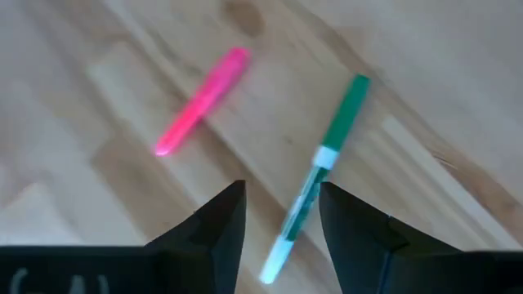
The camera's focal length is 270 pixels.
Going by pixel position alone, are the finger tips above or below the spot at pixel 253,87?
Below
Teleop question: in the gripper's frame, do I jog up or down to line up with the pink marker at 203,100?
Up
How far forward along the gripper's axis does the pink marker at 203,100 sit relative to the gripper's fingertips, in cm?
Approximately 8 cm
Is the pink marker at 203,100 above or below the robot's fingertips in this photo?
Above
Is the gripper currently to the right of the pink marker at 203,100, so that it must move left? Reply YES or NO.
YES
